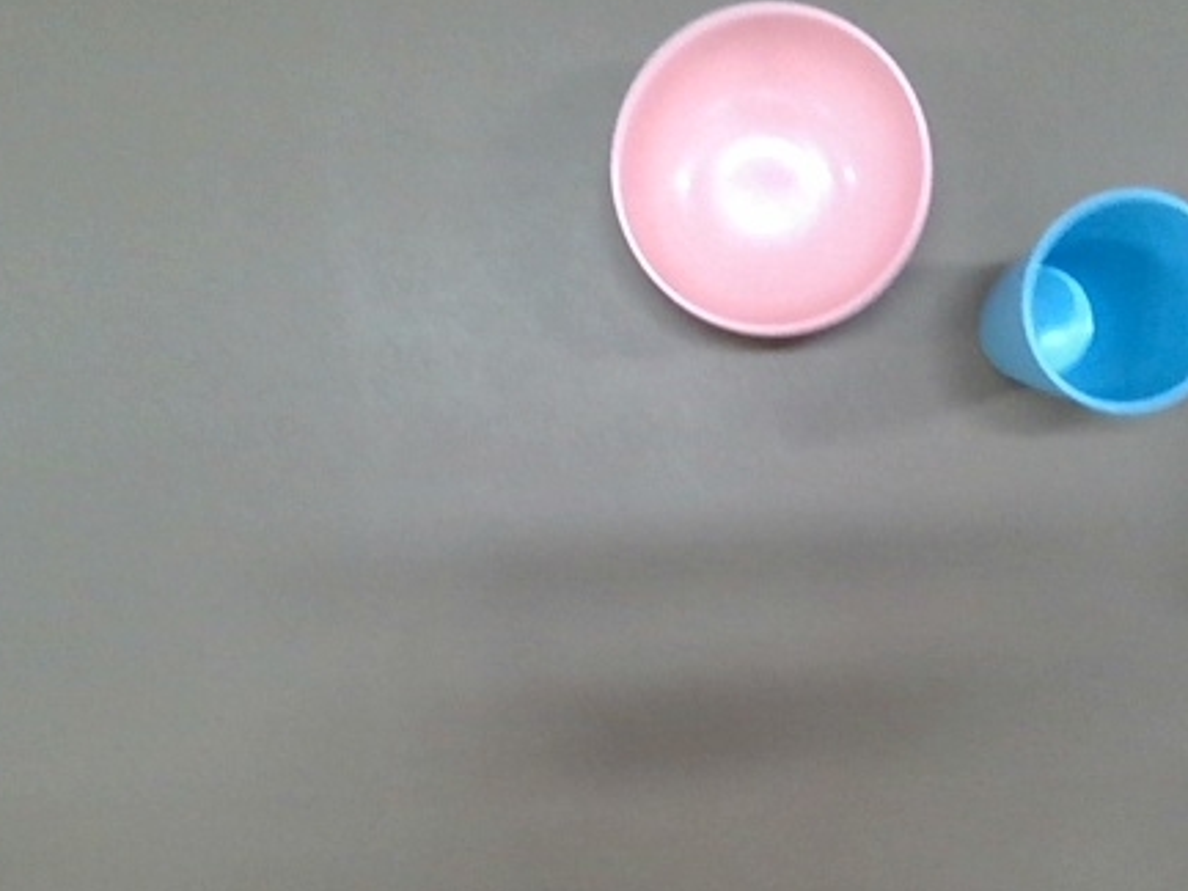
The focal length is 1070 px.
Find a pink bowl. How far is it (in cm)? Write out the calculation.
Location: (768, 136)
Edge pixels: (656, 52), (887, 284)
Apparent size = sqrt((887 - 656)**2 + (284 - 52)**2) = 327 px
Actual size ~ 14.0 cm
Distance = focal length * actual size / apparent size = 1070 * 14.0 / 327 = 45.8 cm
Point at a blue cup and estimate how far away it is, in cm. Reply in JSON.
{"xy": [1112, 320], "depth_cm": 48.6}
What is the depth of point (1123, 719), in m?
0.538
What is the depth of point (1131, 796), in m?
0.544
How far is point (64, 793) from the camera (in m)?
0.540
